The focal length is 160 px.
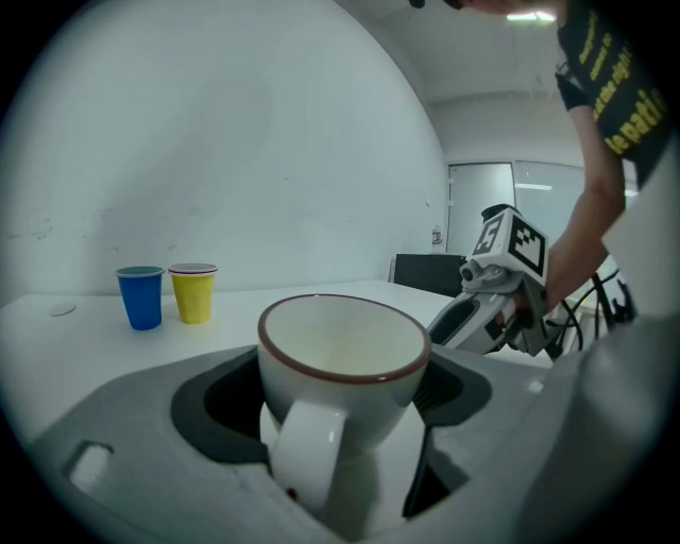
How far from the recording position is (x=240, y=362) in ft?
0.21

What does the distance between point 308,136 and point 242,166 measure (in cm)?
24.7

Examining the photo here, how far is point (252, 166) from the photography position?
338mm

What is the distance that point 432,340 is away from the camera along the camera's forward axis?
16.3 centimetres

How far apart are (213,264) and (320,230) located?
332mm

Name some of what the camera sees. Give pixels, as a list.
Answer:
- glossy white ceramic cup (344,352)

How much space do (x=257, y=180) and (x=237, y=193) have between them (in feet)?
0.21

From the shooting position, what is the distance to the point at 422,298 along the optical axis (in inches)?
20.45

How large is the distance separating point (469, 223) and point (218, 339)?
2572 mm

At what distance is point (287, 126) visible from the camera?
1.217ft

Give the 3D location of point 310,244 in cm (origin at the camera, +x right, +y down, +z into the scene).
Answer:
(-9.0, -8.0, 50.7)

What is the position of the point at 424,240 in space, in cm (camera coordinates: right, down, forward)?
(76.6, -26.0, 132.6)

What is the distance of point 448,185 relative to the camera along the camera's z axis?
1.90 m

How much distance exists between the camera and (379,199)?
75.0 centimetres

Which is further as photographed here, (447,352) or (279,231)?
(279,231)

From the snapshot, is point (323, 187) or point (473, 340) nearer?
point (473, 340)

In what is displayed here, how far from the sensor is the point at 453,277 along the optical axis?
68.6 cm
